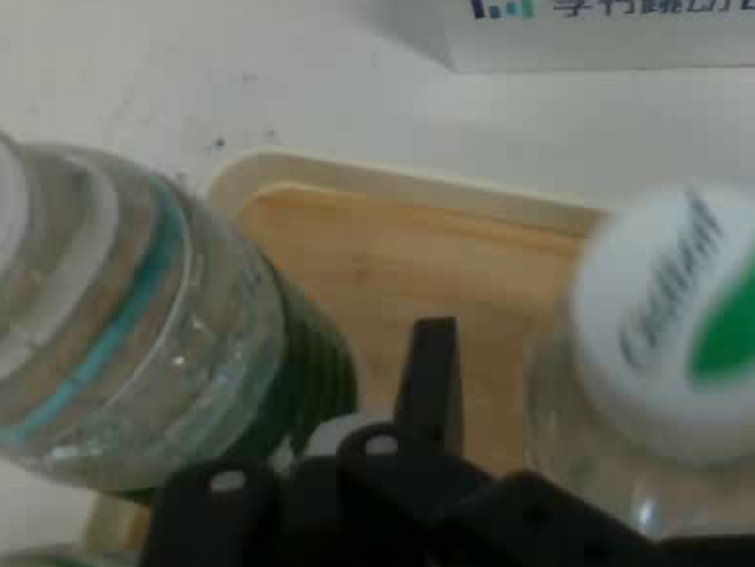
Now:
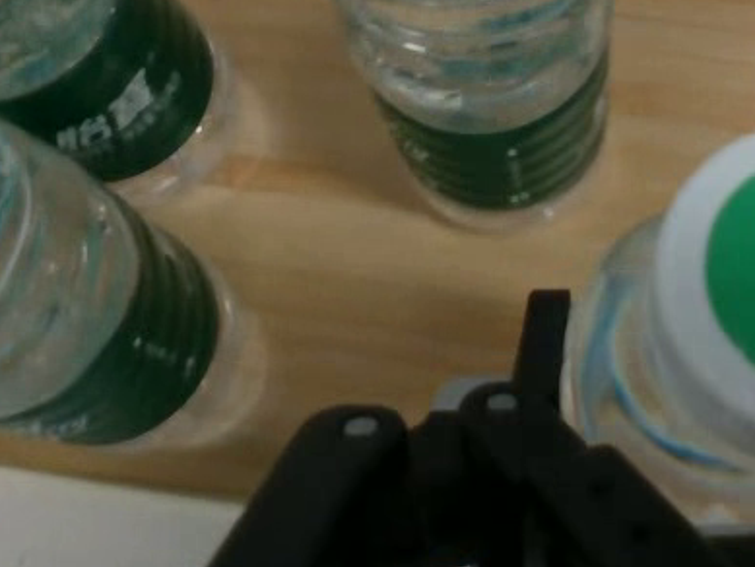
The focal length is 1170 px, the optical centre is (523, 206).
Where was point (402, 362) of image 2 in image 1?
out of view
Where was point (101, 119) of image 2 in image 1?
hidden
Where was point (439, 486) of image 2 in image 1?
moved
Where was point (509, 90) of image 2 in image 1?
hidden
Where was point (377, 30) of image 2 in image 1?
hidden
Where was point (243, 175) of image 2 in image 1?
hidden
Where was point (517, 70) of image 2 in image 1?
hidden
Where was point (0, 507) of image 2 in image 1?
out of view
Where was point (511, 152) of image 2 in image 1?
out of view
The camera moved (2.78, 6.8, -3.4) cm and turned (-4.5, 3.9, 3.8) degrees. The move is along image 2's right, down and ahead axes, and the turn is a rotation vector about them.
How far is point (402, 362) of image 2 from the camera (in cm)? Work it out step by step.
Match in image 1: out of view, so can't triangulate
Depth ≈ 34.2 cm
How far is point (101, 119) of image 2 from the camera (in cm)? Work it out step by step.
Match in image 1: hidden, so can't triangulate
Depth ≈ 29.3 cm
